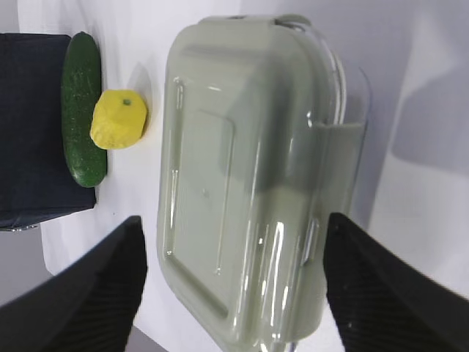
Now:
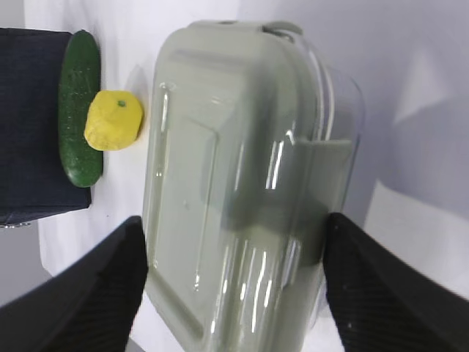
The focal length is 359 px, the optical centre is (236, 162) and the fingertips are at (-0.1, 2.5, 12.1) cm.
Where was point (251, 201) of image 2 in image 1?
[270, 187]
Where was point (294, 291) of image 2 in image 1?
[314, 267]
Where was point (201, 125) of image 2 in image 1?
[217, 116]
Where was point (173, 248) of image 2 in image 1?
[193, 236]
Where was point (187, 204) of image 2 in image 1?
[206, 192]
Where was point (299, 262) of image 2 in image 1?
[318, 239]
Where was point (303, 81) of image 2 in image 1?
[317, 68]
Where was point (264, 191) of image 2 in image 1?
[283, 175]
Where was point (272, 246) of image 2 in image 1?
[293, 226]
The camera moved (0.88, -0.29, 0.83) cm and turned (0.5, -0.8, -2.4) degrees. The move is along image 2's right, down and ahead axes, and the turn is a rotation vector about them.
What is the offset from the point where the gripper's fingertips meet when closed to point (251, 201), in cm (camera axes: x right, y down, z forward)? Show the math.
Same point in image 1: (270, 187)
Lens distortion: small
Corrected for the turn = (270, 187) rotated by (-0.5, 0.8, 2.4) degrees = (274, 192)
Parallax in x = 274 − 251 = 23 px
Pixels from centre = 274 − 236 = 38 px
Depth = (focal length × move right − pixels from centre × move ahead) / parallax = (359 × 0.88 − 38 × 0.83) / 23 = (315.92 − 31.54) / 23 = 284.38 / 23 = 12.4 cm
Right of the camera = (x − centre x) × depth / focal length = (251 − 236) × 12.4 / 359 = 0.5 cm
Down from the camera = (y − centre y) × depth / focal length = (201 − 162) × 12.4 / 359 = 1.3 cm
From the fingertips = (right, down, depth) − fingertips = (0.5, 1.3, 12.4) − (-0.1, 2.5, 12.1) = (0.6, -1.2, 0.3) cm
Between the fingers? maybe
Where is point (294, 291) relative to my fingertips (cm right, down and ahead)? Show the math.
Same point in image 1: (314, 267)
Lens distortion: small
Corrected for the turn = (314, 267) rotated by (-0.5, 0.8, 2.4) degrees = (315, 274)
Parallax in x = 315 − 294 = 21 px
Pixels from centre = 315 − 236 = 79 px
Depth = (focal length × move right − pixels from centre × move ahead) / parallax = (359 × 0.88 − 79 × 0.83) / 21 = (315.92 − 65.57) / 21 = 250.35 / 21 = 11.9 cm
Right of the camera = (x − centre x) × depth / focal length = (294 − 236) × 11.9 / 359 = 1.9 cm
Down from the camera = (y − centre y) × depth / focal length = (291 − 162) × 11.9 / 359 = 4.3 cm
From the fingertips = (right, down, depth) − fingertips = (1.9, 4.3, 11.9) − (-0.1, 2.5, 12.1) = (2.0, 1.8, -0.2) cm
Between the fingers? maybe
